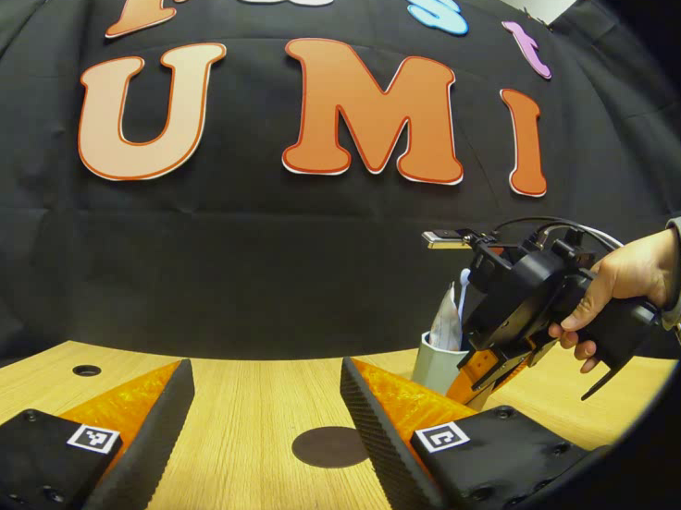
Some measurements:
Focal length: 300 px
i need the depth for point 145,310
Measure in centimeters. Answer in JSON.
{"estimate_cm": 45.6}

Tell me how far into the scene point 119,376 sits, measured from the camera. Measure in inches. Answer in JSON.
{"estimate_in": 15.2}

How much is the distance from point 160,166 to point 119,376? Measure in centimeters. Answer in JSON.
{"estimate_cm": 44.6}

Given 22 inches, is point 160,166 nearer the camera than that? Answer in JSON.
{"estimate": true}

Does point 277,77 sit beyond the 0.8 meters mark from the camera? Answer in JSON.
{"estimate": false}

